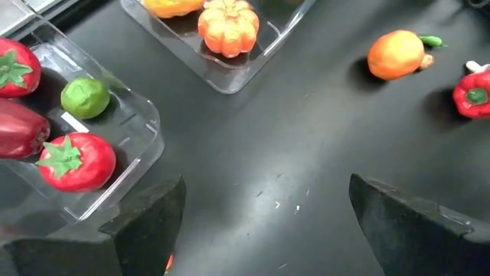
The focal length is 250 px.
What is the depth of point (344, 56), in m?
0.410
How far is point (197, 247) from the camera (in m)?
0.319
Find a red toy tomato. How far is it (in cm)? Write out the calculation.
Position in the image: (77, 160)
Opposite edges: (76, 133), (76, 192)
Span in the image = 192 - 133 = 59 px
Physical span: about 6.4 cm
Distance from the camera = focal length * physical span / span in the image = 250 * 6.4 / 59 = 27.1 cm
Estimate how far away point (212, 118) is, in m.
0.355
